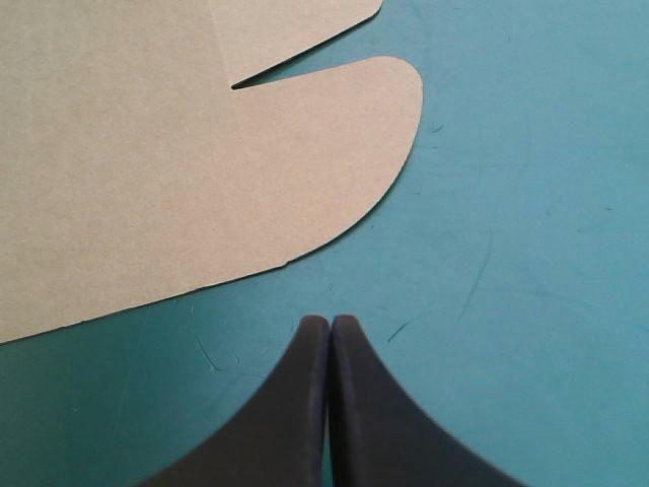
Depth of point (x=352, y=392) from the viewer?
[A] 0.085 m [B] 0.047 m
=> A
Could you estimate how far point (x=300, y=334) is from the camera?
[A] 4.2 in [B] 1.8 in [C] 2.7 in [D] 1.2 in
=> A
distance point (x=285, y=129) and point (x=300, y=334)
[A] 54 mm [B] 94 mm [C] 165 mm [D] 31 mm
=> C
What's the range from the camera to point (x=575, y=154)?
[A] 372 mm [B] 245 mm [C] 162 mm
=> B
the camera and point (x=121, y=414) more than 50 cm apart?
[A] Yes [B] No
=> B
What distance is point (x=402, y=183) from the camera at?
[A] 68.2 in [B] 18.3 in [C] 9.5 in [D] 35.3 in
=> C
